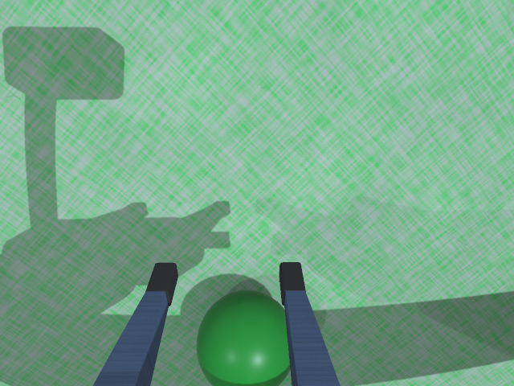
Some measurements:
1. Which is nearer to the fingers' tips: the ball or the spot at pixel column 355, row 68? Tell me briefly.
Nearer: the ball
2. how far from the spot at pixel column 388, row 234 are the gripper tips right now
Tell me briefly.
It's 14cm.
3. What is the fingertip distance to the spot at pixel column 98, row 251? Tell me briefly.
That's about 13cm.
